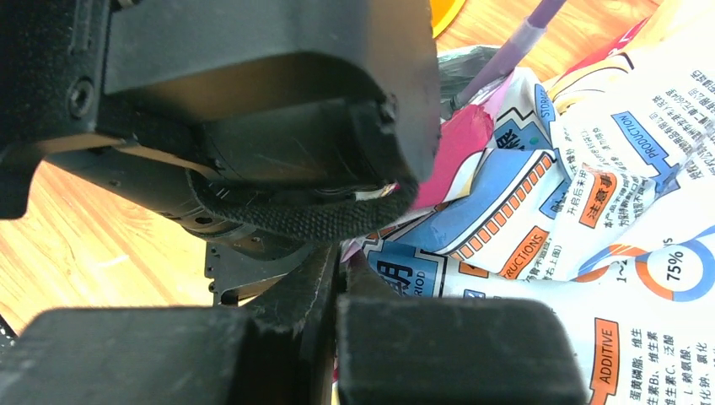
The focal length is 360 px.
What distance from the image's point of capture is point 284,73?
2.46 inches

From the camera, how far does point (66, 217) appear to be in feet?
1.10

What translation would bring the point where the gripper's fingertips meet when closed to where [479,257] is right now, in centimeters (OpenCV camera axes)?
(5.6, 0.5, -0.6)

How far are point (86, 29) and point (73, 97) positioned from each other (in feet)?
0.05

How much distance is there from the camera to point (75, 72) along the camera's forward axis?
71mm

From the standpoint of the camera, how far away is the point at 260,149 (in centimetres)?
8.4

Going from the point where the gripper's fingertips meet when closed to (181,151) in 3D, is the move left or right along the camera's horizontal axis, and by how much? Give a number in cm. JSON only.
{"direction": "left", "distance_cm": 3.3}

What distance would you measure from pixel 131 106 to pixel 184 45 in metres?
0.02

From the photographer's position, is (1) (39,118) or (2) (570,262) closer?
(1) (39,118)

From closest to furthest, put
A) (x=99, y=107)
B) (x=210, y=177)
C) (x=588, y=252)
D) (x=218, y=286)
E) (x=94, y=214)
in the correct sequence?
(x=99, y=107) < (x=210, y=177) < (x=588, y=252) < (x=218, y=286) < (x=94, y=214)

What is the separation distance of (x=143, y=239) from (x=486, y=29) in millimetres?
345

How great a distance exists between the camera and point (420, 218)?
0.480 ft

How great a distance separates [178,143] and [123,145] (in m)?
0.01

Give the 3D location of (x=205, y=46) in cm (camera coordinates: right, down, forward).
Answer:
(-2.5, -2.6, 6.0)

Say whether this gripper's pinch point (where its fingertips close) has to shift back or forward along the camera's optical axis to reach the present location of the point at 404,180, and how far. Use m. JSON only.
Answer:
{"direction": "back", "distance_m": 0.057}

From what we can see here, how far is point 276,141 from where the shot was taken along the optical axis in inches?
3.25

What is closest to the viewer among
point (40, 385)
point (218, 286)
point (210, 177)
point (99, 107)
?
point (40, 385)

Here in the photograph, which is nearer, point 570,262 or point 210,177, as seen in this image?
point 210,177

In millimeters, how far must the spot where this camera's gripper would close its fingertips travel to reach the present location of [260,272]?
46

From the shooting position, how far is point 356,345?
0.03 m

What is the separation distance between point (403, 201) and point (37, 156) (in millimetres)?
85

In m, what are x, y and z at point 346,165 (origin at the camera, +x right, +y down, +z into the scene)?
(-0.002, -0.008, 0.089)

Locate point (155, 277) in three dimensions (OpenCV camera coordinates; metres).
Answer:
(-0.173, 0.067, 0.314)

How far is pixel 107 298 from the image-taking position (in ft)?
1.05

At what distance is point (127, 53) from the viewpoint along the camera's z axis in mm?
67

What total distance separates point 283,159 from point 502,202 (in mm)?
93

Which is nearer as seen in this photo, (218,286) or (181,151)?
(181,151)
